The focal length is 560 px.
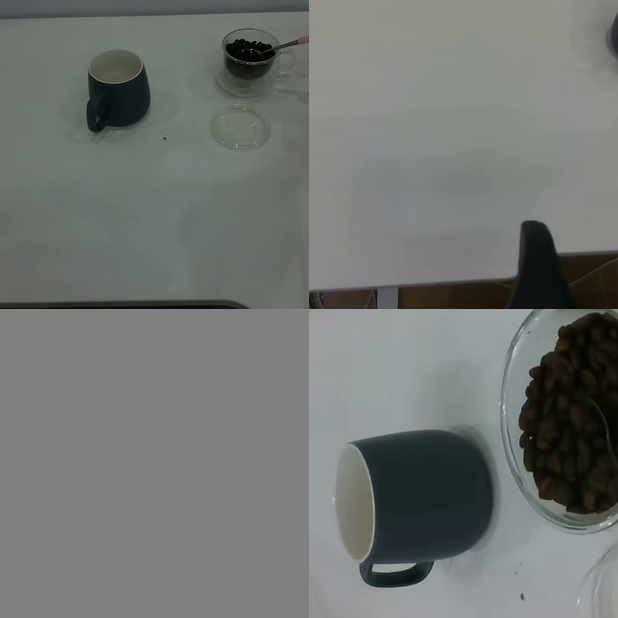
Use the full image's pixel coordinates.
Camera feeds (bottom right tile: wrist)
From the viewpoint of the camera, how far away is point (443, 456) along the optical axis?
37.4 centimetres

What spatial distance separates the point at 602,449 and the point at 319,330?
22.58 inches

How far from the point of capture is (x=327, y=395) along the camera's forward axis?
0.69 m

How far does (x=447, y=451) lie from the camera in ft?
1.25

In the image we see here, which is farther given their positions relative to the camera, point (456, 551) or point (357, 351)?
point (357, 351)

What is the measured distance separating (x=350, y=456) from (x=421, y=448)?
49 millimetres

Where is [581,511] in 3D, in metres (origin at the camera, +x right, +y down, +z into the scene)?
(0.044, 0.018, 0.211)

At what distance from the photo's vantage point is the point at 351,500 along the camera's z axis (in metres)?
0.38

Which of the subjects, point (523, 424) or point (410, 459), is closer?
point (523, 424)

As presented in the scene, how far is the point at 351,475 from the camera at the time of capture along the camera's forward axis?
1.247 feet

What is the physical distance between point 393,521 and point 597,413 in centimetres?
17.7

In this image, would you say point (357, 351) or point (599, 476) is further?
point (357, 351)

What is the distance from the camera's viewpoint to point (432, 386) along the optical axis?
1.505ft

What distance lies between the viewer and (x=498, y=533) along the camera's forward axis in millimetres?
389

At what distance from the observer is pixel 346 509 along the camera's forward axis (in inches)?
15.40

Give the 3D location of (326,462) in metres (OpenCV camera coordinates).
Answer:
(-0.170, -0.001, 0.706)

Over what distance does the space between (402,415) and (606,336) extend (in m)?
0.33
